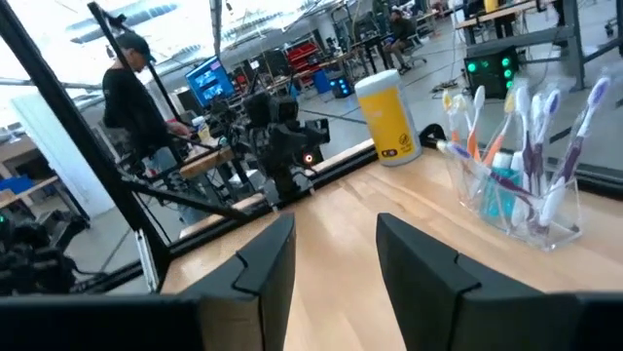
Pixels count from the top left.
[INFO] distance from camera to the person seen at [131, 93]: 1.98 m
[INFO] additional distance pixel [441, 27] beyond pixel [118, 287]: 4.60 m
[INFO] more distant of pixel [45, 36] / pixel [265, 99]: pixel [45, 36]
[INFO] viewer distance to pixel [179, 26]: 4.79 m
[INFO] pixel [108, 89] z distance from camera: 1.97 m
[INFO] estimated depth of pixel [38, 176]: 5.01 m
